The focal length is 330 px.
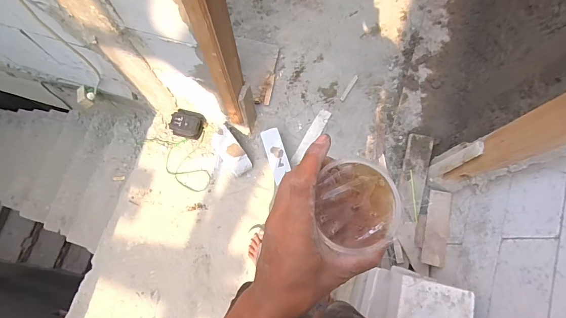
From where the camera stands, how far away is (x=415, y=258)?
4.125ft

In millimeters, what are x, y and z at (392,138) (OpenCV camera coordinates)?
(485, -89, 1453)

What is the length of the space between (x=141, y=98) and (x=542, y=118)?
1442 mm

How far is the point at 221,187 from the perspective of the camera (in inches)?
55.03

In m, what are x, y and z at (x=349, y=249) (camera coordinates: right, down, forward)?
(0.061, 0.083, 0.300)

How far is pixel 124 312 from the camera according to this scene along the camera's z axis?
1.278m

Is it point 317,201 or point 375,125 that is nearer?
point 317,201

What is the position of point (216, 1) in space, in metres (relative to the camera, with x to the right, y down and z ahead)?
(-0.148, -0.353, 0.732)

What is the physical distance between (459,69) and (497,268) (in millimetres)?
979

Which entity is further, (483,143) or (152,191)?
(152,191)

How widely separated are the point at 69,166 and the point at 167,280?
3.329 ft

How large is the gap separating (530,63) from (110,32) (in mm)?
1295

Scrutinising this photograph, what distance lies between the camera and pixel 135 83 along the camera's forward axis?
1.266m

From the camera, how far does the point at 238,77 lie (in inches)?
42.04

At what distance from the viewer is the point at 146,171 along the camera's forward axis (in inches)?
56.56

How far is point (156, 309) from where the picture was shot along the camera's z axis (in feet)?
4.238

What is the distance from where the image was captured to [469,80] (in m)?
1.497

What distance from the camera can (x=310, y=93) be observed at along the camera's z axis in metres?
1.523

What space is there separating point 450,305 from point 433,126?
814mm

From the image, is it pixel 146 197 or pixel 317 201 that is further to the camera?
pixel 146 197

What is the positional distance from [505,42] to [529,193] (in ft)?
2.255

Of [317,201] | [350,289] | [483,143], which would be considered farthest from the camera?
[350,289]

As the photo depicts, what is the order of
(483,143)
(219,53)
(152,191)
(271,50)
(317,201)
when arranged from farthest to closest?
1. (271,50)
2. (152,191)
3. (483,143)
4. (219,53)
5. (317,201)
